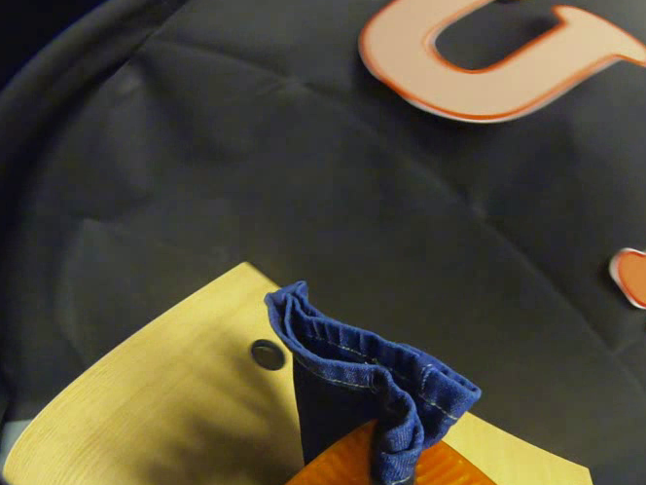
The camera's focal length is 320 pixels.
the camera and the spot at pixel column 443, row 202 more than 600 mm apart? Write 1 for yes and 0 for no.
0
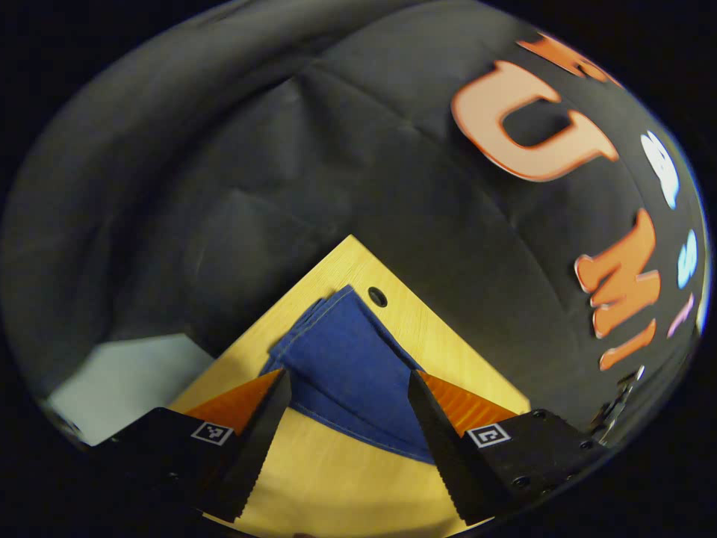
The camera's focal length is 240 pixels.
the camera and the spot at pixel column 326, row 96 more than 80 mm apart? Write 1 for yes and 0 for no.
1
